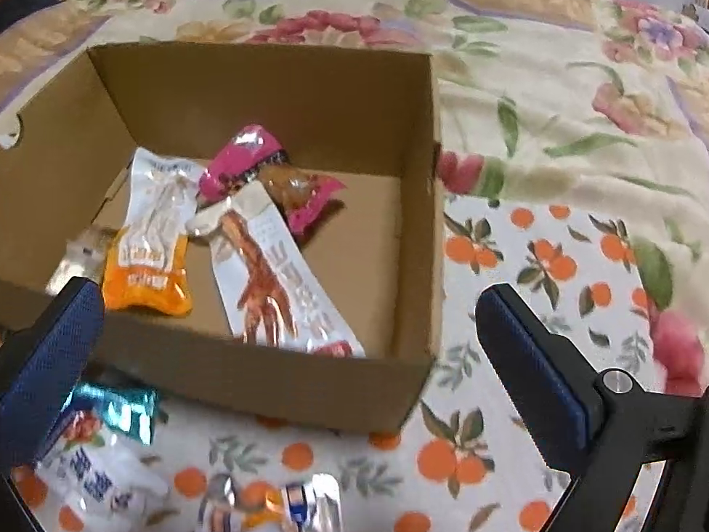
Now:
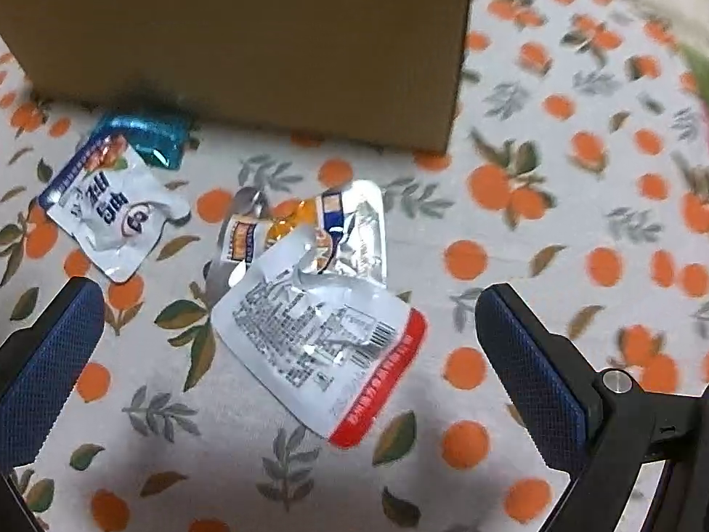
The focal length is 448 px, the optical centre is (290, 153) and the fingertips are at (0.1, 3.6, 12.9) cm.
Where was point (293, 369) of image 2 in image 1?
out of view
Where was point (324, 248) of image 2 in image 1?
out of view
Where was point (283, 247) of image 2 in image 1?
out of view
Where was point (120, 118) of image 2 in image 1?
[90, 387]
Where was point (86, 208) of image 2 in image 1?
[73, 477]
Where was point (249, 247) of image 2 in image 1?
[226, 530]
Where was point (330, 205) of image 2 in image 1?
[294, 497]
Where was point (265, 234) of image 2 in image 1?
[240, 524]
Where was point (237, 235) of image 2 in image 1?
[214, 518]
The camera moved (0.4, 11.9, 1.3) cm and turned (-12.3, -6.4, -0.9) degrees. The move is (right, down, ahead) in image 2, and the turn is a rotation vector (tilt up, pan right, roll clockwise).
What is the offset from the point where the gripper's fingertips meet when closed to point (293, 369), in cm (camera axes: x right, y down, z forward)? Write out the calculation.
Same point in image 1: out of view, so can't triangulate
Depth by eye ≈ 16.8 cm
Right of the camera ≈ 0.2 cm
Down from the camera ≈ 8.8 cm
From the fingertips = (right, down, depth) − fingertips = (0.2, 8.8, 16.8) − (0.1, 3.6, 12.9) = (0.1, 5.2, 3.9) cm
Between the fingers? no
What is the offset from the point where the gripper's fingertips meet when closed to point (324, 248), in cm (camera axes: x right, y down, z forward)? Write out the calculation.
Same point in image 1: out of view, so can't triangulate
Depth by eye ≈ 20.1 cm
Right of the camera = (x − centre x) × depth / focal length = (324 − 290) × 20.1 / 448 = 1.5 cm
Down from the camera = (y − centre y) × depth / focal length = (248 − 153) × 20.1 / 448 = 4.3 cm
From the fingertips = (right, down, depth) − fingertips = (1.5, 4.3, 20.1) − (0.1, 3.6, 12.9) = (1.4, 0.7, 7.2) cm
Between the fingers? no
